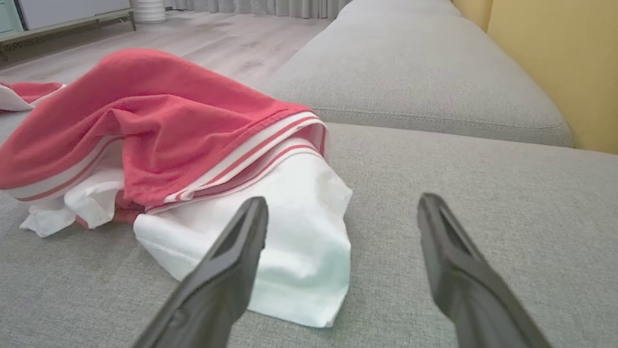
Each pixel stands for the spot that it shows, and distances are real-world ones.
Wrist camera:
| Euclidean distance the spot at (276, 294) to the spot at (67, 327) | 11.0 centimetres |
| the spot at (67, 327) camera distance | 20.1 centimetres |
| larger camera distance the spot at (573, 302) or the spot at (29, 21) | The spot at (29, 21) |
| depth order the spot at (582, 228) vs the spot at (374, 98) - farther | The spot at (374, 98) |
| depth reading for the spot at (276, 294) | 20.4 centimetres |
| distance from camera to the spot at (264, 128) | 25.3 centimetres |
